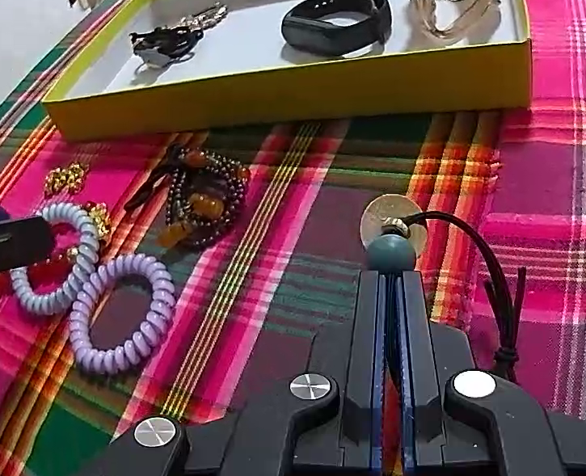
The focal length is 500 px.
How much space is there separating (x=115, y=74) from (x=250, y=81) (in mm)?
172

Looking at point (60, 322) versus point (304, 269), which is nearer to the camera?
point (304, 269)

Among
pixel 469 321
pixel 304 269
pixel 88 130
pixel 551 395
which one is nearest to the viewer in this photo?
pixel 551 395

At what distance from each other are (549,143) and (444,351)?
128 millimetres

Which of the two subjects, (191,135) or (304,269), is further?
(191,135)

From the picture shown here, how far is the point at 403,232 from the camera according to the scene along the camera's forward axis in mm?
133

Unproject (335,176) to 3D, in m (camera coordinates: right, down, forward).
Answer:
(0.017, -0.025, 0.205)

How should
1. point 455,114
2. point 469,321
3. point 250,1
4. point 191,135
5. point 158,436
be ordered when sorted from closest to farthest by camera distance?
point 158,436
point 469,321
point 455,114
point 191,135
point 250,1

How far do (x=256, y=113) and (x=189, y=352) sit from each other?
0.118 m

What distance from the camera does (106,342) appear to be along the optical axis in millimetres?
191

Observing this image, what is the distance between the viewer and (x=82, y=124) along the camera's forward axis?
280 millimetres

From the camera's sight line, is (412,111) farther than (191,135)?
No

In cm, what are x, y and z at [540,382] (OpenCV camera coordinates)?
(6.9, 4.4, 12.7)

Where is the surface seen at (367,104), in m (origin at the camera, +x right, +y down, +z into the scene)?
(0.032, -0.059, 0.212)

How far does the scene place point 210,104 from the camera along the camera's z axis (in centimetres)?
23.6

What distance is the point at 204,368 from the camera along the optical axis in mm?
170

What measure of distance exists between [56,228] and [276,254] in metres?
0.135

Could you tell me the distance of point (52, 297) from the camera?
20.6cm

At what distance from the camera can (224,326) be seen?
178 millimetres

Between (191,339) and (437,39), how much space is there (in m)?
0.178

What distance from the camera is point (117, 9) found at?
448 millimetres

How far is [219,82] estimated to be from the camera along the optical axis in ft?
0.726

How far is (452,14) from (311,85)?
8.6 cm
